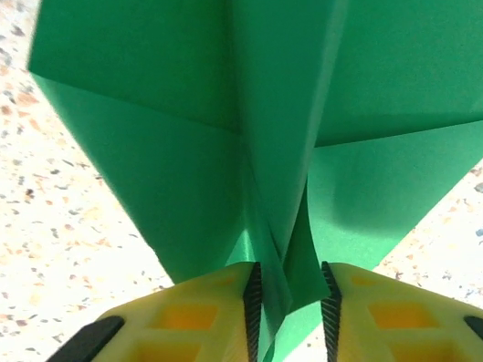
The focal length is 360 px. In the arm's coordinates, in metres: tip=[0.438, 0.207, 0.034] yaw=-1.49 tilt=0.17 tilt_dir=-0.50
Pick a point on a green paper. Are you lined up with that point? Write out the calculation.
Green paper: pixel (278, 90)
Spot straight below the gripper: (284, 232)
Gap right in the image ≈ -0.002 m
Gap up in the image ≈ 0.048 m
Image right, in the arm's axes = (cos(yaw), sin(yaw)) = (cos(-1.49), sin(-1.49)) = (0.081, -0.997)
Image up, in the arm's axes = (-sin(yaw), cos(yaw)) = (0.997, 0.081)
Move = gap right * image right + gap up * image up = -0.002 * (0.081, -0.997) + 0.048 * (0.997, 0.081) = (0.048, 0.006) m
New position = tip + move = (0.438, 0.207) + (0.048, 0.006) = (0.486, 0.213) m
Distance to move = sqrt(0.048^2 + 0.006^2) = 0.048 m
Lined up (within 0.02 m)? 0.048 >= 0.02, so no
